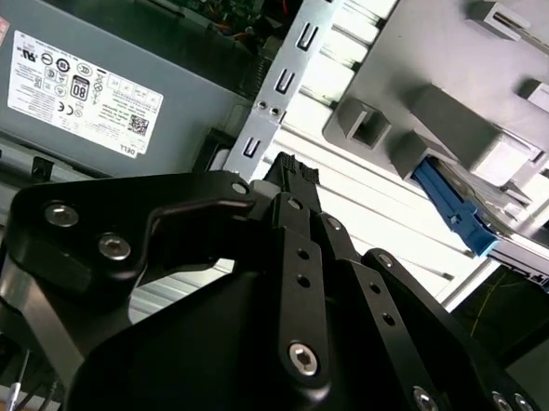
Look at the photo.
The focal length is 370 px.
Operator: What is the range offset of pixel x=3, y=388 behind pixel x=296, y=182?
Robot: Approx. 50.8 centimetres
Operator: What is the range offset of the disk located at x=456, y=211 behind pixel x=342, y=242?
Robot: Approx. 14.9 centimetres
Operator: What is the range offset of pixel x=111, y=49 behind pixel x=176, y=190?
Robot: Approx. 8.3 centimetres
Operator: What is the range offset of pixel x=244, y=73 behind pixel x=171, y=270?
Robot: Approx. 13.5 centimetres
